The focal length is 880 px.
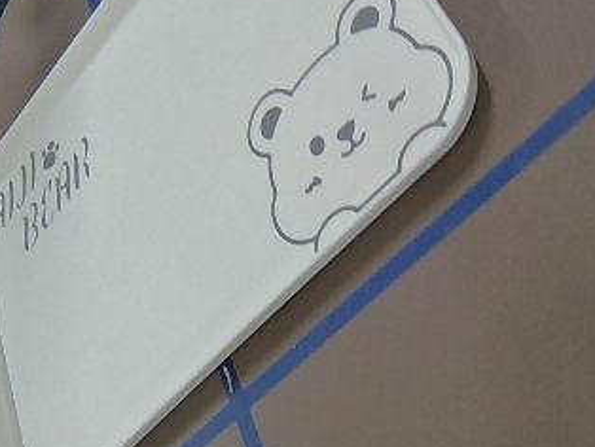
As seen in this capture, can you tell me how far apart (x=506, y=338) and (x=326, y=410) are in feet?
0.312

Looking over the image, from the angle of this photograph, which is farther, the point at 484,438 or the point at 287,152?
the point at 287,152

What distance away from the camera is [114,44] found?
57.4 cm

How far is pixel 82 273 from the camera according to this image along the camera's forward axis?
1.773ft

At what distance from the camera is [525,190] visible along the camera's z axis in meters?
0.336

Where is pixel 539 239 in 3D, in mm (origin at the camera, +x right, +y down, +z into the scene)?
(92, 6, 327)

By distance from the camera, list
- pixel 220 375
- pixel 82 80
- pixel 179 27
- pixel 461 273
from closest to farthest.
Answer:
pixel 461 273 → pixel 220 375 → pixel 179 27 → pixel 82 80

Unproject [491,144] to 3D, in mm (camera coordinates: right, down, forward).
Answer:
(78, -32, 353)

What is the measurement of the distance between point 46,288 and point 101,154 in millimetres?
92

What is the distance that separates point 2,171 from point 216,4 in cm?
22.5

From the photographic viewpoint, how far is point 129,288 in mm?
502

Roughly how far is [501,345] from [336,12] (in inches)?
7.60

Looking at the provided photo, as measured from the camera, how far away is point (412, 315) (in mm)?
361

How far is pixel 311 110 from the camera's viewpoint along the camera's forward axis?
1.413 feet

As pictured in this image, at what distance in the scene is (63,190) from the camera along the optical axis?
22.77 inches

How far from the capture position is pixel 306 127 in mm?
431

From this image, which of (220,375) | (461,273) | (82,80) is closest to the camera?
(461,273)

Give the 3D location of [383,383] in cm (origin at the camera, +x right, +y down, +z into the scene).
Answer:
(3.6, 6.7, 36.3)

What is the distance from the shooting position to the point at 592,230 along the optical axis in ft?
1.023

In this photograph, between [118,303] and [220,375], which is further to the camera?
[118,303]

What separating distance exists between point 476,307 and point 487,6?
0.129m

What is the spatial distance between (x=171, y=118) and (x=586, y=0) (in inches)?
9.98

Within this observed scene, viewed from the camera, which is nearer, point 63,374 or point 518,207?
point 518,207
